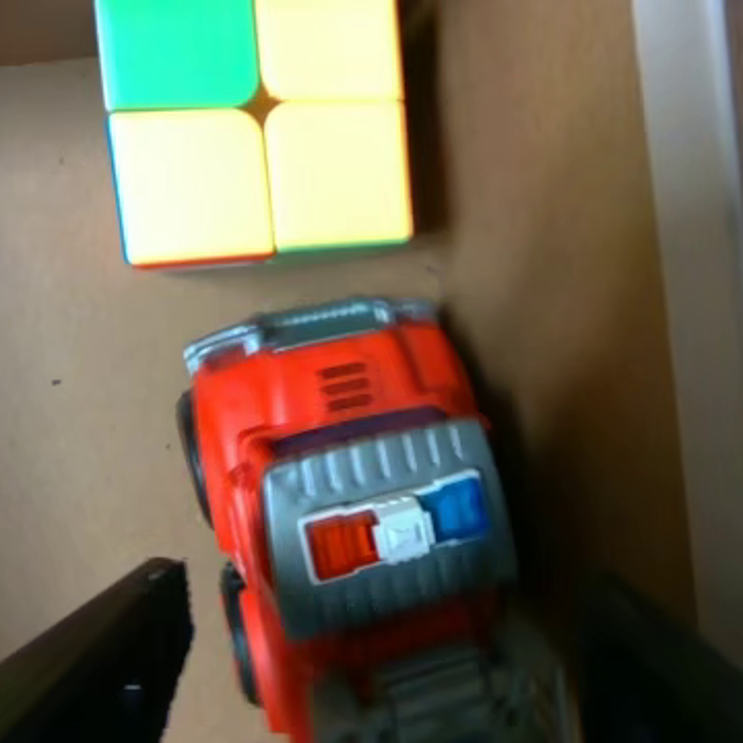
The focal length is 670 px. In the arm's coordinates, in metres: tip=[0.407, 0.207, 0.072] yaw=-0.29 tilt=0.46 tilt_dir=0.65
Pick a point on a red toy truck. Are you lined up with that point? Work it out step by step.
Red toy truck: pixel (349, 494)
Where the gripper would land: (356, 589)
Offset right in the image ≈ -0.001 m
Offset up in the image ≈ 0.015 m
Image right, in the arm's axes = (cos(yaw), sin(yaw)) = (cos(-0.29), sin(-0.29)) = (0.958, -0.286)
Image up, in the arm's axes = (-sin(yaw), cos(yaw)) = (0.286, 0.958)
Move = offset right × image right + offset up × image up = -0.001 × (0.958, -0.286) + 0.015 × (0.286, 0.958) = (0.003, 0.015) m
Target = tip + move = (0.407, 0.207) + (0.003, 0.015) = (0.410, 0.222) m
Length of the move = √(0.003² + 0.015²) = 0.015 m
Lined up (within 0.02 m)? 0.015 < 0.02, so yes
